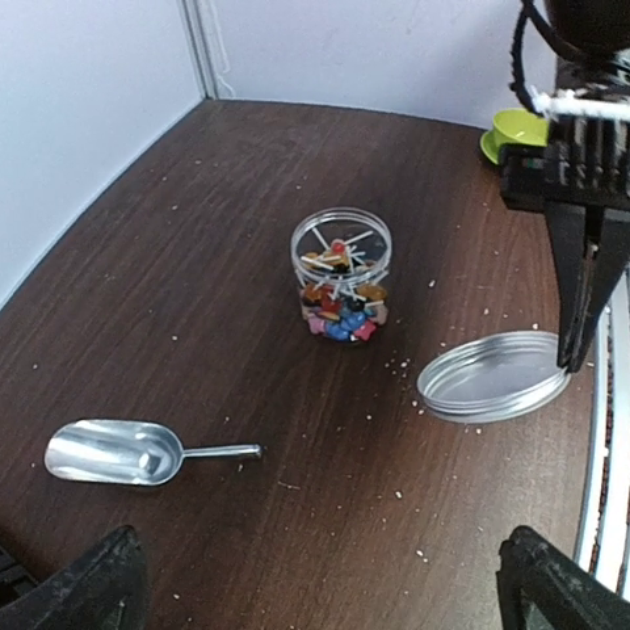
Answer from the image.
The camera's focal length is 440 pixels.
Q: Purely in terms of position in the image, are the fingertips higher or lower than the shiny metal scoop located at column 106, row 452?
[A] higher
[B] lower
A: [B]
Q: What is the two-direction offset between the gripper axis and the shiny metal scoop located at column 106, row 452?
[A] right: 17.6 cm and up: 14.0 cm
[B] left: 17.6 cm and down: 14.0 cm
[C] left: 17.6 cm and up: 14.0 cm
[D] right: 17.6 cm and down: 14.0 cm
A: [B]
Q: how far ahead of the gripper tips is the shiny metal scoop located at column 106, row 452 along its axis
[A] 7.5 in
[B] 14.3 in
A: [A]
